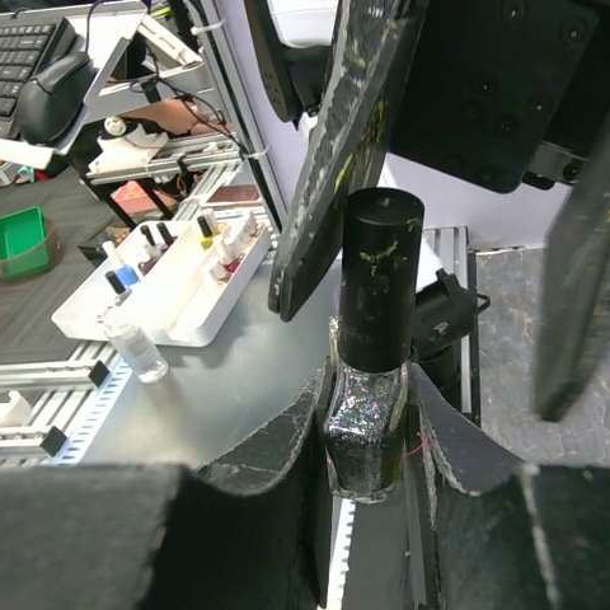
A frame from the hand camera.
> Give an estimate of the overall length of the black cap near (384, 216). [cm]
close to 3.7 cm
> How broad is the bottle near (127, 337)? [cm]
My estimate is 3.9 cm.
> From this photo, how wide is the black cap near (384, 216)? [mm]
14 mm
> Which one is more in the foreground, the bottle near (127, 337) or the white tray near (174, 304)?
The bottle.
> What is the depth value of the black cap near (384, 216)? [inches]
It's 3.4 in away.
